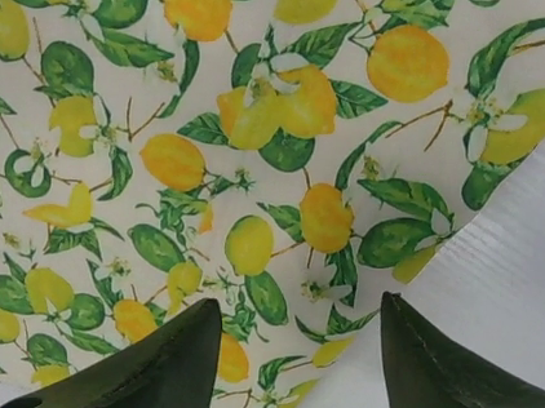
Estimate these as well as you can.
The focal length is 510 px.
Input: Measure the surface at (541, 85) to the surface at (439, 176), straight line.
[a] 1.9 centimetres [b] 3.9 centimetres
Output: b
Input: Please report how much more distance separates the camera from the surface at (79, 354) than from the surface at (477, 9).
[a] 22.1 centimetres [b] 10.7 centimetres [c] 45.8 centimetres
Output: b
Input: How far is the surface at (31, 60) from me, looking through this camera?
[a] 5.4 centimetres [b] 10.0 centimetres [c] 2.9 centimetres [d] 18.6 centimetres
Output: d
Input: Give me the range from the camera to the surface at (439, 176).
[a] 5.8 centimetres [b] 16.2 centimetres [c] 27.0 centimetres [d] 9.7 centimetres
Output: b
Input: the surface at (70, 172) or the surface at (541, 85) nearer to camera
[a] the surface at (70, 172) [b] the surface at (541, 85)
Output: b
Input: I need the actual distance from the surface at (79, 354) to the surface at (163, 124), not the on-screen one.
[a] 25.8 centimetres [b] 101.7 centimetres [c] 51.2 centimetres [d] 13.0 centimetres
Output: d
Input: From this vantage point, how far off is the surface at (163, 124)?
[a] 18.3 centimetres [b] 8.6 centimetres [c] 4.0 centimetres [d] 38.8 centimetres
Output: a
